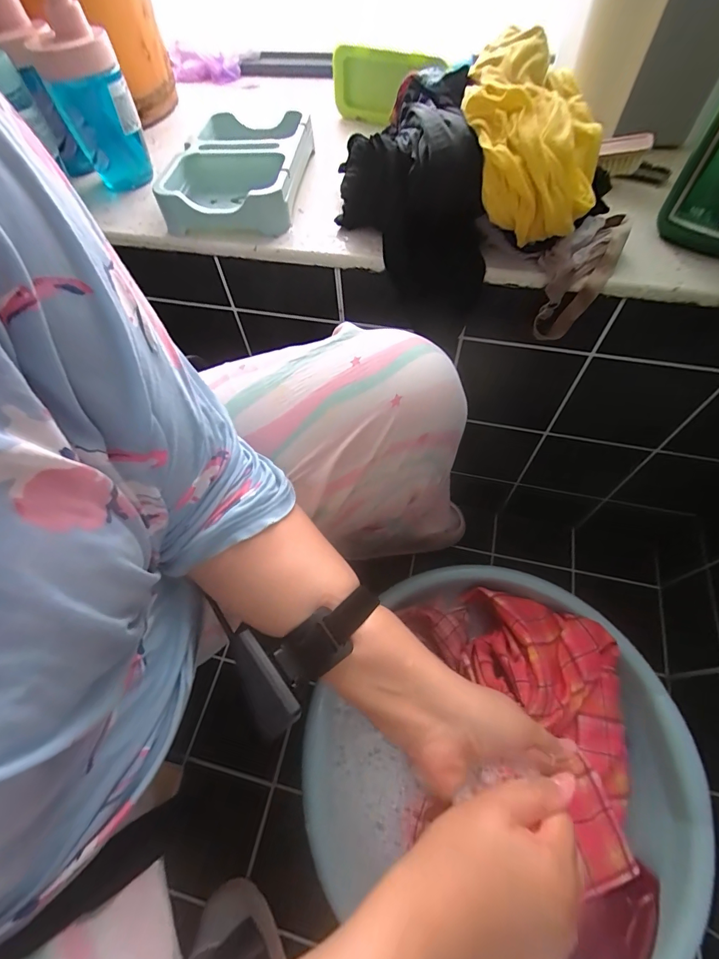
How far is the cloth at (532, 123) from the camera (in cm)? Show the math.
Edge pixels: (512, 25), (560, 238)
Physical size ≈ 19.9 cm
Apparent size = √((560 − 512)² + (238 − 25)²) = 218 px
Focal length ≈ 400 px
Depth = focal length × physical size ÷ apparent size = 400 × 19.9 ÷ 218 = 36.5 cm
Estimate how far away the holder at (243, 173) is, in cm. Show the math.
Edge pixels: (154, 181), (302, 181)
Physical size ≈ 18.4 cm
Apparent size = 302 − 154 = 148 px
Depth = focal length × physical size ÷ apparent size = 400 × 18.4 ÷ 148 = 49.7 cm
